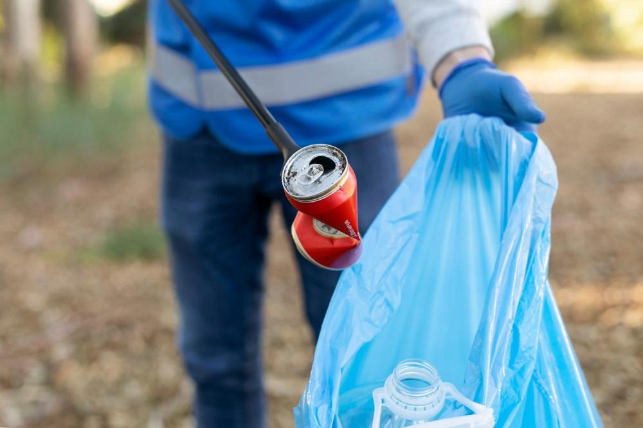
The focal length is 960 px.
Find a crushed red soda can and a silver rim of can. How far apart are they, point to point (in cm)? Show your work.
Crushed red soda can: pixel (323, 204), depth ≈ 79.1 cm
Silver rim of can: pixel (323, 191), depth ≈ 78.4 cm
Gap in the image plane ≈ 1.1 cm
Depth gap = 79.1 - 78.4 = 0.7 cm
Straight-line distance = √(gap in the image plane² + depth gap²) = √(1.1² + 0.7²) = 1.3 cm
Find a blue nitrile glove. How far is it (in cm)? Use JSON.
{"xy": [489, 95], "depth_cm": 90.8}
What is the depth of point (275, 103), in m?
1.046
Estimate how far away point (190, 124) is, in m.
1.097
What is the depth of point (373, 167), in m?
1.069
